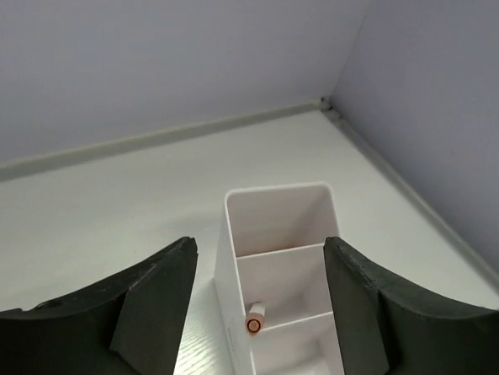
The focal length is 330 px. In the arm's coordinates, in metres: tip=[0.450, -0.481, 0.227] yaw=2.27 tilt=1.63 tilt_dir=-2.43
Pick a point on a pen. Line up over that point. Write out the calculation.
Pen: at (255, 321)
Going straight down, the gripper lands at: (211, 373)
Gap right in the image ≈ 0.020 m
Gap up in the image ≈ 0.010 m
Image right, in the arm's axes = (cos(yaw), sin(yaw)) = (cos(2.27), sin(2.27)) = (-0.644, 0.765)
Image up, in the arm's axes = (-sin(yaw), cos(yaw)) = (-0.765, -0.644)
Move = gap right × image right + gap up × image up = 0.020 × (-0.644, 0.765) + 0.010 × (-0.765, -0.644) = (-0.021, 0.009) m
New position = tip + move = (0.450, -0.481) + (-0.021, 0.009) = (0.429, -0.472) m
Length of the move = √((-0.021)² + 0.009²) = 0.023 m
Lined up before moving (within 0.02 m)? 0.023 ≥ 0.02, so no
